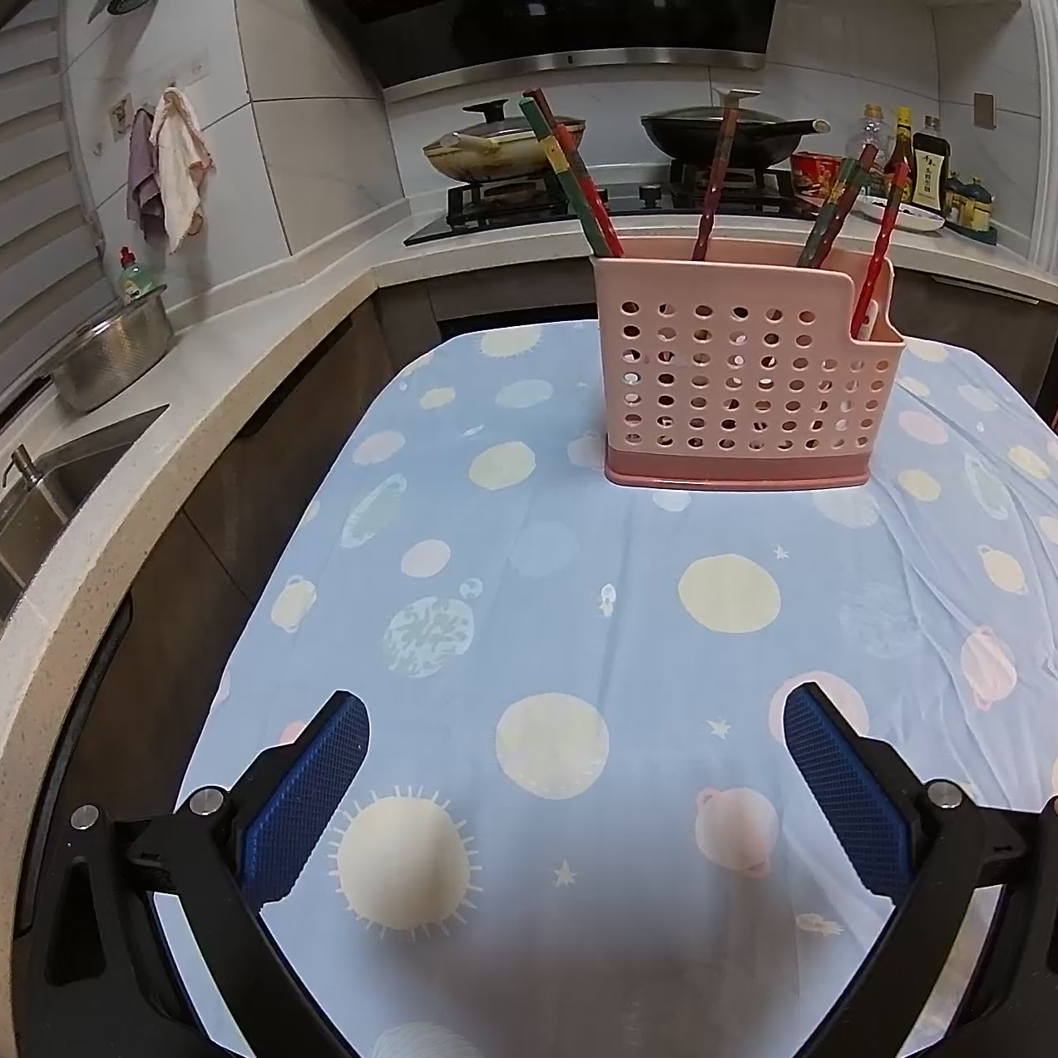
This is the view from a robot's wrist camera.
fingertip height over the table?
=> The tips are 96 mm up.
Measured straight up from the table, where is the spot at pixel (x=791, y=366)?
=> Its height is 86 mm.
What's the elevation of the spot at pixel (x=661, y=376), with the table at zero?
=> It's 74 mm up.
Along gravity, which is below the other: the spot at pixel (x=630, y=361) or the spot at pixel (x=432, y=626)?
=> It's the spot at pixel (x=432, y=626).
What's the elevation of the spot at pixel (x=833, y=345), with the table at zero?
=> It's 100 mm up.
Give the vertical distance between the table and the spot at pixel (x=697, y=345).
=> Its height is 96 mm.
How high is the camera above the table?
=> The camera is at 214 mm.
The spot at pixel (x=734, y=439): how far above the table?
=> Its height is 35 mm.
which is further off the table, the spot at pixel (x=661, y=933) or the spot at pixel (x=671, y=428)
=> The spot at pixel (x=671, y=428) is higher.
